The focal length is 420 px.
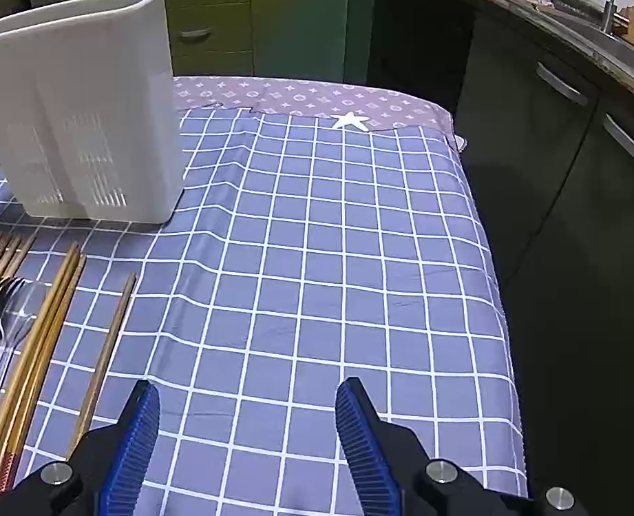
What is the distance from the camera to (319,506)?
0.569ft

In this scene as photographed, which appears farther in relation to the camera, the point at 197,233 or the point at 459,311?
the point at 197,233

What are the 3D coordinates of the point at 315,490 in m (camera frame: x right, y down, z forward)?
(0.003, 0.109, 0.179)

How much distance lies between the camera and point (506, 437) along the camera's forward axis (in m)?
0.203

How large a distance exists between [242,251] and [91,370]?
124mm

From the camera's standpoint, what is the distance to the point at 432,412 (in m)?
0.212

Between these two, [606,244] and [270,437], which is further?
[606,244]

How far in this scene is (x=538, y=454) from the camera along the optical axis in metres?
0.757

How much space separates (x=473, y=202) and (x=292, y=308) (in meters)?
0.193

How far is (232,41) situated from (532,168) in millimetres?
1327

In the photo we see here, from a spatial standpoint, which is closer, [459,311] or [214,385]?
[214,385]

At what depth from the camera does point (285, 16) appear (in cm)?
154.1

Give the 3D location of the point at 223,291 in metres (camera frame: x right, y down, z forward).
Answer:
(-0.057, 0.020, 0.254)

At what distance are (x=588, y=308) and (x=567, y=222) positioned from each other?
0.505 ft

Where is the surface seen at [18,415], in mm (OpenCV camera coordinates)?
(-160, 85, 178)

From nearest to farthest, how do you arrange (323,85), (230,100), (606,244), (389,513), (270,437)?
1. (389,513)
2. (270,437)
3. (230,100)
4. (323,85)
5. (606,244)

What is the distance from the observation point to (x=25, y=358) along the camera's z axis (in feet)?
0.658

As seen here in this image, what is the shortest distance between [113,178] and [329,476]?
0.736ft

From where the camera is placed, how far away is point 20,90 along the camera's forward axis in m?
0.199

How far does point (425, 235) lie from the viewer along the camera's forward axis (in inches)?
12.01

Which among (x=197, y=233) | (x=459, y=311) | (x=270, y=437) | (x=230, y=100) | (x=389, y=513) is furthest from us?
(x=230, y=100)

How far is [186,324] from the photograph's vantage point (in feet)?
0.772

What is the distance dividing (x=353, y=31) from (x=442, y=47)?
719 mm
